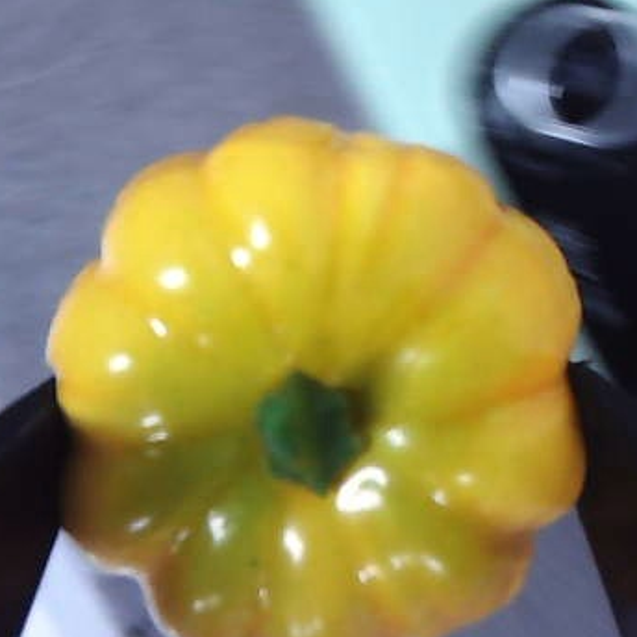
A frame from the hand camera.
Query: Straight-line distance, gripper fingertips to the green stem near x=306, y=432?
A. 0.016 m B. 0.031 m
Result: B. 0.031 m
